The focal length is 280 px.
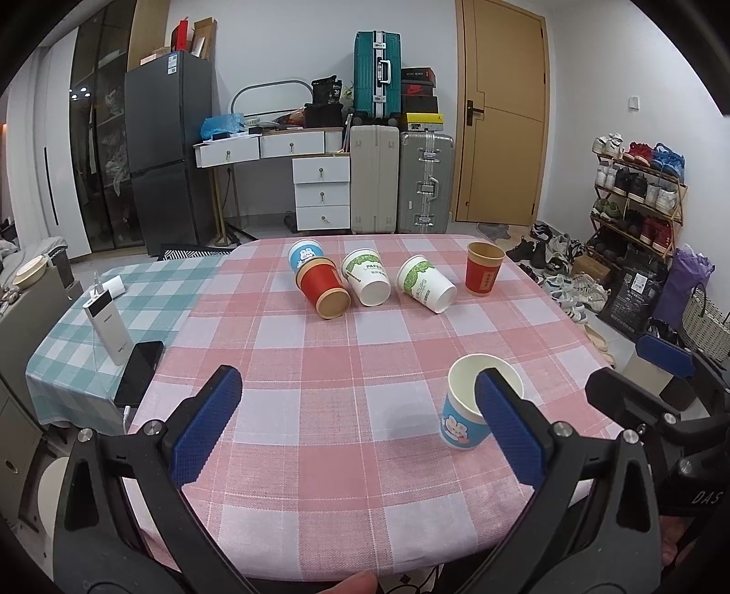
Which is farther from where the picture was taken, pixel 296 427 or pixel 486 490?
pixel 296 427

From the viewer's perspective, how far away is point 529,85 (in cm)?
177.6

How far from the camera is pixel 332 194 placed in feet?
5.62

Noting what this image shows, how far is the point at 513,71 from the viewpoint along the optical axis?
1710 mm

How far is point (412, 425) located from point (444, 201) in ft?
5.65

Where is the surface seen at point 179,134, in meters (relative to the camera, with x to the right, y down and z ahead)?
(-1.139, -0.993, 1.313)

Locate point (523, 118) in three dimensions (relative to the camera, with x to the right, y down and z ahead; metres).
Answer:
(1.568, -1.635, 1.956)

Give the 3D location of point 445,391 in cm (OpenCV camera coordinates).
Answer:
(10.6, 12.3, 31.5)

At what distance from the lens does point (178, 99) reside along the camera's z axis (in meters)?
1.18

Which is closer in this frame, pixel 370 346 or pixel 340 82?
pixel 370 346

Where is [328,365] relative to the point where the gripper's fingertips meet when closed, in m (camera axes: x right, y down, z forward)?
(-0.038, 0.062, 0.224)

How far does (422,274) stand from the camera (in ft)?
1.45

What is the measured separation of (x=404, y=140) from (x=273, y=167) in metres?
1.04

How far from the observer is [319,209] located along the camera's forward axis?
1.77 m

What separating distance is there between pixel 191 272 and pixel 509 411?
899 millimetres

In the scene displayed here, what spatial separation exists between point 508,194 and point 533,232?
450 mm

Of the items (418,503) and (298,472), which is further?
(298,472)

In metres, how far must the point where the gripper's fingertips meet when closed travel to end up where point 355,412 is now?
0.19

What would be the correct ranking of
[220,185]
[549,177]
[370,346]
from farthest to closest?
[549,177], [220,185], [370,346]

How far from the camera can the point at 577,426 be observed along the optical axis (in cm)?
23.9

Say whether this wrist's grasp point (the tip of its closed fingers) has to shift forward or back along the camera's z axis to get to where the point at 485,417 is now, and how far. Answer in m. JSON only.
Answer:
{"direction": "back", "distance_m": 0.034}

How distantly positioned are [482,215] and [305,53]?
82.86 inches

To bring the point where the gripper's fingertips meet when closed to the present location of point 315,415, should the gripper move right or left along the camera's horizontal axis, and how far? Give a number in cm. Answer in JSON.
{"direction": "left", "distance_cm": 4.7}

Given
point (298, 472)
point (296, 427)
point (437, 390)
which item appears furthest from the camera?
point (437, 390)

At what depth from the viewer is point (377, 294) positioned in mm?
455

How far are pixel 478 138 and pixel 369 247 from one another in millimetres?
2109

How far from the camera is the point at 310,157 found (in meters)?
1.56
